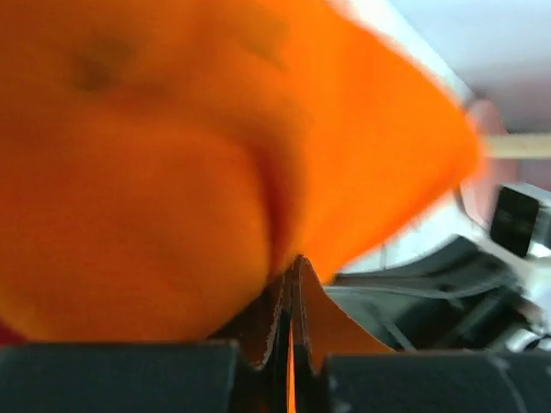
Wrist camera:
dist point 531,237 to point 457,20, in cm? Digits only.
26.2
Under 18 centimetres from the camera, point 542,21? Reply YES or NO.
NO
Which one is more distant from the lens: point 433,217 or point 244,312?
point 433,217
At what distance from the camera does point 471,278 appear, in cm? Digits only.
24.2
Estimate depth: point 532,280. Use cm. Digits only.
25.4
